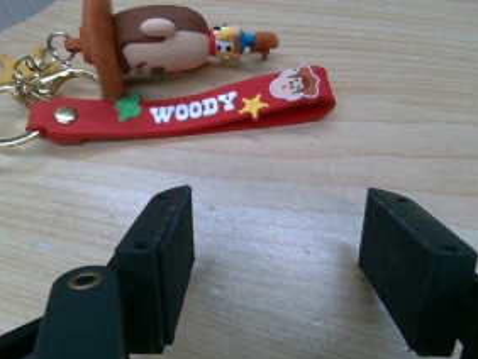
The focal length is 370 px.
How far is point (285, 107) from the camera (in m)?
0.130
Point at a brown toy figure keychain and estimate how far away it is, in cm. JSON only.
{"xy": [150, 38], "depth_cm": 12.5}
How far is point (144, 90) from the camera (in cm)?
14.9
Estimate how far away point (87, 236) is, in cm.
11.9
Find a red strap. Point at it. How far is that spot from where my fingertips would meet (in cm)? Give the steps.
Where the fingertips would meet: at (277, 224), depth ≈ 11.2 cm
Red strap: at (285, 97), depth ≈ 12.9 cm
Ahead = object depth - fingertip depth = 12.9 - 11.2 = 1.7 cm
Right of the fingertips ≈ 0.4 cm
Down from the fingertips ≈ -4.4 cm
Straight-line distance = √(ahead² + right² + down²) = √(1.7² + 0.4² + (-4.4)²) = 4.7 cm
